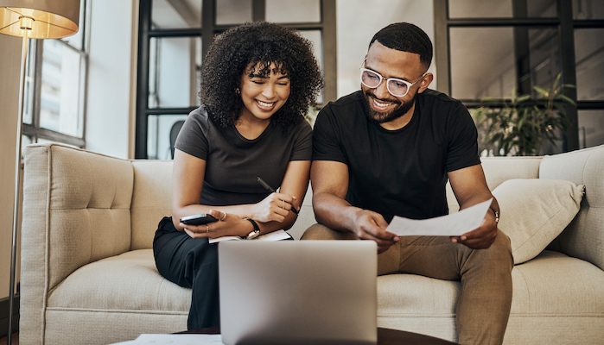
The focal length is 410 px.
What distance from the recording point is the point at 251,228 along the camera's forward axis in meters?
1.27

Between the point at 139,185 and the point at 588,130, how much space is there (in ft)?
11.0

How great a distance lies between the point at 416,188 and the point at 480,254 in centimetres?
36

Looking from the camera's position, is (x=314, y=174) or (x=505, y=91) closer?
(x=314, y=174)

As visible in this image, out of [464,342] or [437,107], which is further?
[437,107]

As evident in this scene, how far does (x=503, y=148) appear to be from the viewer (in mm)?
3055

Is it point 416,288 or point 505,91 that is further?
point 505,91

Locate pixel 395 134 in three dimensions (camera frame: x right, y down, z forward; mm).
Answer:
(322, -133, 1424)

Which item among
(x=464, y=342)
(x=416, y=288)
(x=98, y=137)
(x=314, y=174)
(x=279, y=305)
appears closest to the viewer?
(x=279, y=305)

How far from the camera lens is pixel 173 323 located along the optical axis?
126 centimetres

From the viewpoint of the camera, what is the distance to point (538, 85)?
3.35 m

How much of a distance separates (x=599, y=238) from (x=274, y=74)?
1.19 m

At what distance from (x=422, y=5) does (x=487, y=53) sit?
79cm

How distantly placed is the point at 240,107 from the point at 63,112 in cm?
205

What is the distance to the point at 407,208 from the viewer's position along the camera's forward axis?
1.41m

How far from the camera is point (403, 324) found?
4.01 feet

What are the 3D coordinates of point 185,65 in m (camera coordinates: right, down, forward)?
(-0.99, -0.91, 3.51)

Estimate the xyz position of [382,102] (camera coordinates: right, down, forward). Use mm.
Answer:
(272, -238, 1396)

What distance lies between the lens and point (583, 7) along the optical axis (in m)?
3.32

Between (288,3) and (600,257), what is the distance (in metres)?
2.96

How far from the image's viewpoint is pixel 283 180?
1.46m

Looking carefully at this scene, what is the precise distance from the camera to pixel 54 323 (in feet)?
4.22

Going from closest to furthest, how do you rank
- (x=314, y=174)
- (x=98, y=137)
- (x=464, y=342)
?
(x=464, y=342) < (x=314, y=174) < (x=98, y=137)
